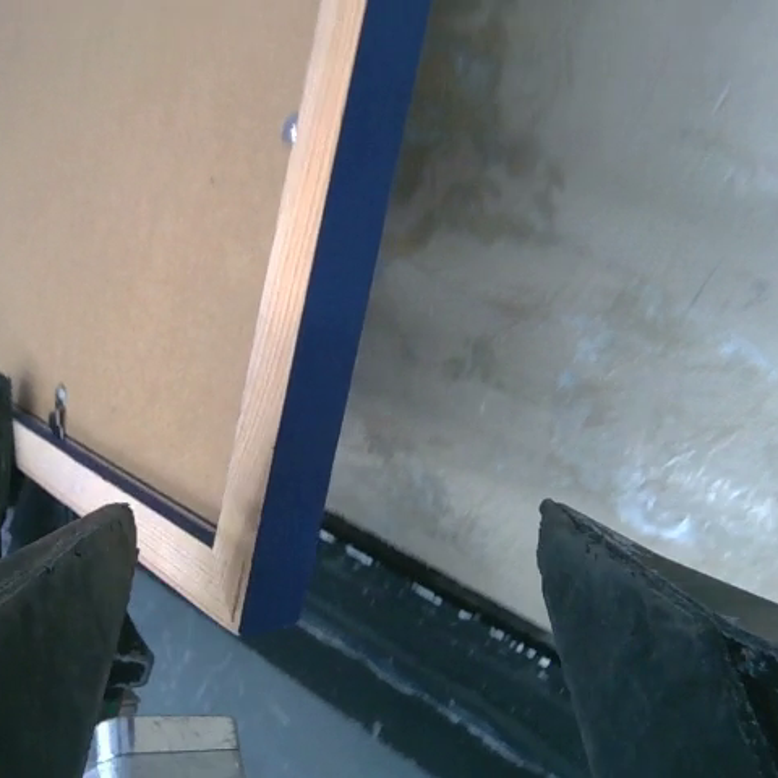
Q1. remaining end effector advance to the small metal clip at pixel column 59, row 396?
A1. 9.5cm

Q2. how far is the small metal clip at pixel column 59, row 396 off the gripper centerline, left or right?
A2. left 10.2cm

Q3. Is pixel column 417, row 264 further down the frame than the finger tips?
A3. no

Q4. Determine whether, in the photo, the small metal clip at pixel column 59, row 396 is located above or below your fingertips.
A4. above

